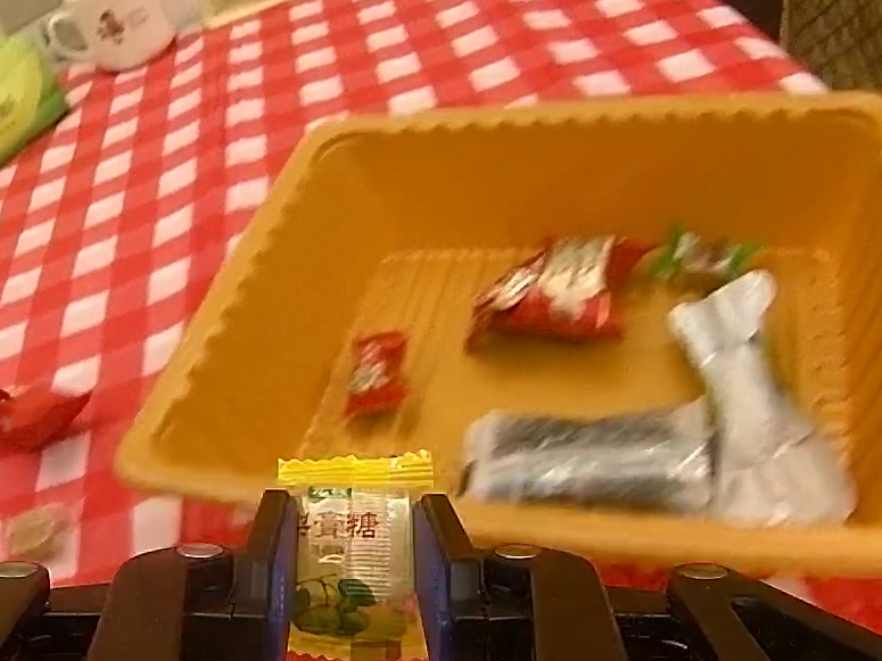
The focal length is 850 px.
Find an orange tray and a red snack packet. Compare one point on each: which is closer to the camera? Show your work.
Orange tray: pixel (385, 224), depth ≈ 41.6 cm
Red snack packet: pixel (378, 357), depth ≈ 34.8 cm
Comparison: 34.8 < 41.6
Answer: red snack packet
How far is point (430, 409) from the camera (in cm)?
34.6
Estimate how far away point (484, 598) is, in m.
0.10
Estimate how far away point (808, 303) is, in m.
0.32
